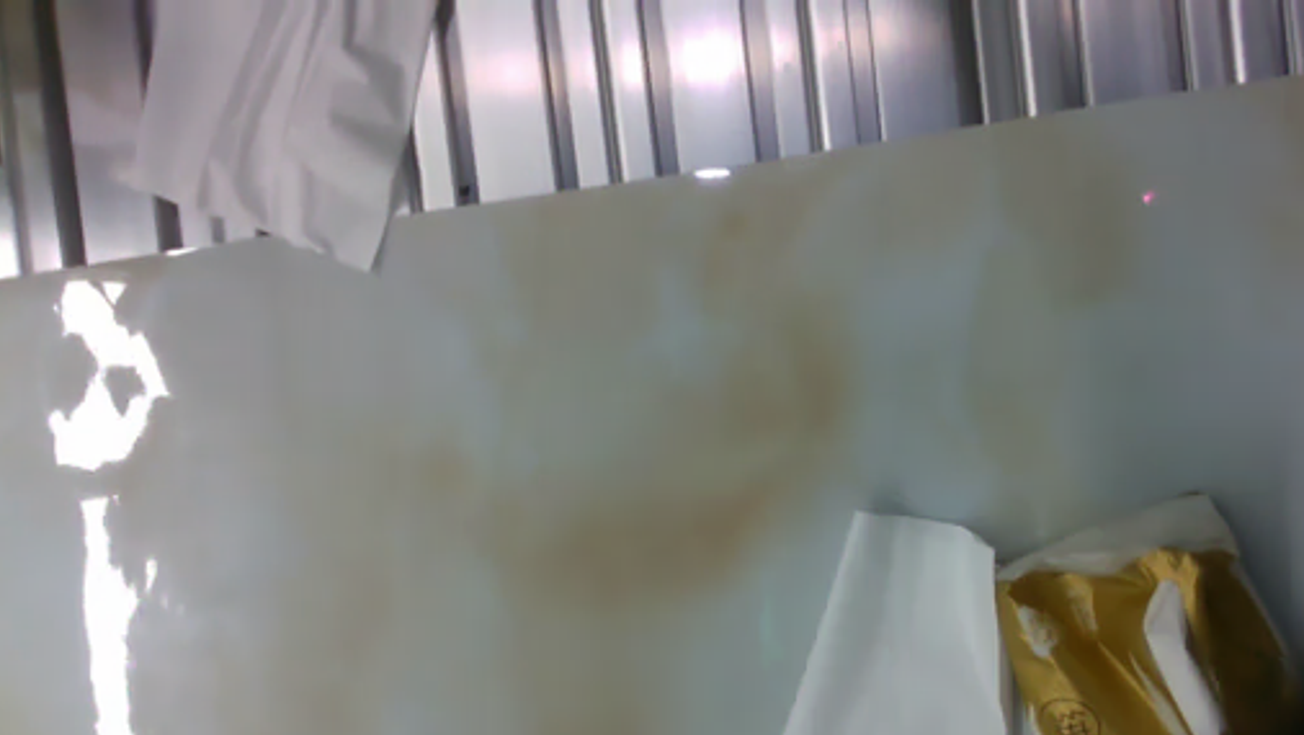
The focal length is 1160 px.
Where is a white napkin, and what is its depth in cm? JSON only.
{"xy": [284, 76], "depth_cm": 44.7}
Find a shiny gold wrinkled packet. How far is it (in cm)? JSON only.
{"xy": [1155, 692], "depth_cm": 39.4}
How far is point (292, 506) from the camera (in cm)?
45.9
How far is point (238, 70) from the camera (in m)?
0.448
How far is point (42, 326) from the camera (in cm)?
46.0
